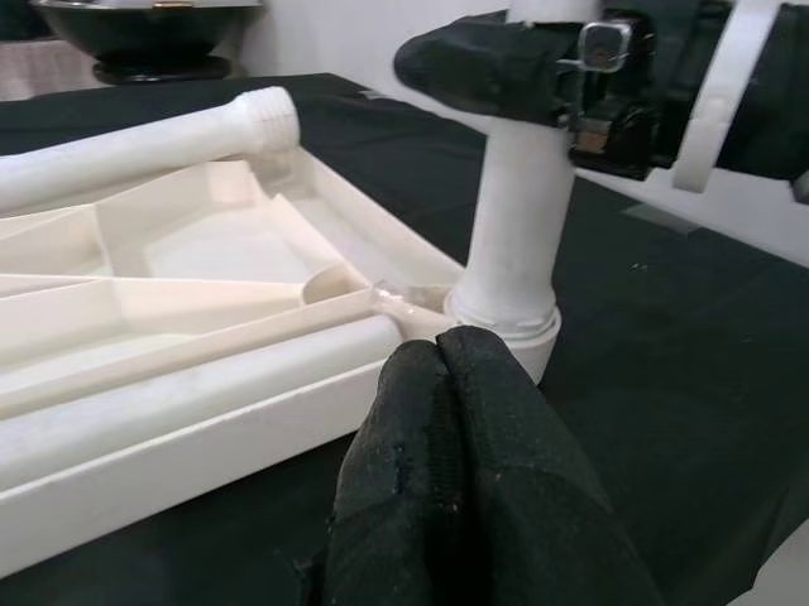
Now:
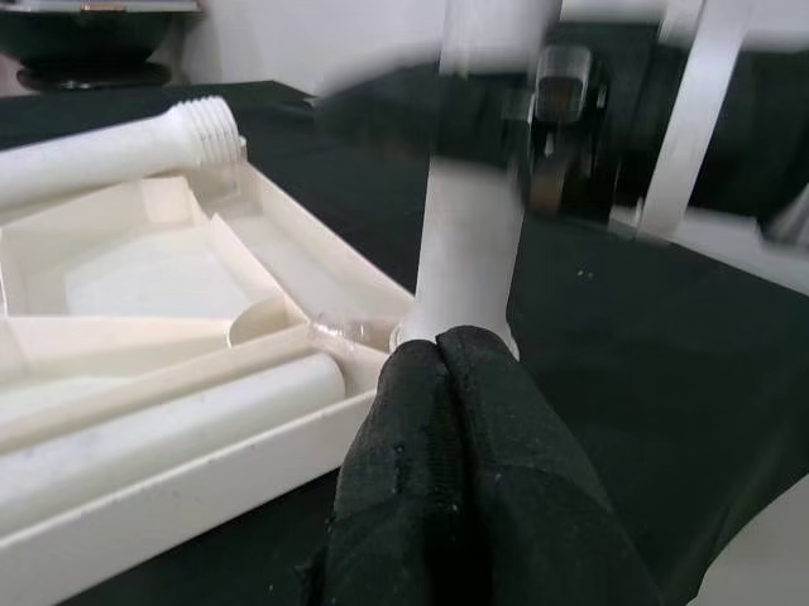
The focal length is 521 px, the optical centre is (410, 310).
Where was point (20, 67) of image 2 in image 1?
[96, 61]
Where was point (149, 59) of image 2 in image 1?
[211, 53]
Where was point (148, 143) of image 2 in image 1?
[221, 127]
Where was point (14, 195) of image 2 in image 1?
[104, 173]
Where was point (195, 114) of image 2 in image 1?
[259, 102]
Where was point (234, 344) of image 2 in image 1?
[306, 303]
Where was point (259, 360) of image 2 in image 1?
[325, 322]
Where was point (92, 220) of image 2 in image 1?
[170, 197]
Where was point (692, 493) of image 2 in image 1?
[734, 467]
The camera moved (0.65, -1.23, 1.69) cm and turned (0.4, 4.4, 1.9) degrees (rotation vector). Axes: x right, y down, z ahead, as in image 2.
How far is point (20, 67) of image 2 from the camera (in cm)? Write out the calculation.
Match in image 1: (96, 61)
Lens distortion: small
With the camera's turn undone = (96, 61) rotated by (-0.4, -4.4, -1.9) degrees = (31, 64)
Shift in x = 31 - 20 = 11 px
Pixels from centre = 31 - 410 = -379 px
Depth = (focal length * move right - pixels from centre * move ahead) / shift = (521 * 0.65 - (-379) * 1.69) / 11 = (338.65 - (-640.51)) / 11 = 979.16 / 11 = 89.0 cm
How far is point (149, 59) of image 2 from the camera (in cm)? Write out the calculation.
Match in image 1: (211, 53)
Lens distortion: small
With the camera's turn undone = (211, 53) rotated by (-0.4, -4.4, -1.9) degrees = (156, 57)
Shift in x = 156 - 149 = 7 px, too small to triangulate
Estimated depth ~ 101.3 cm
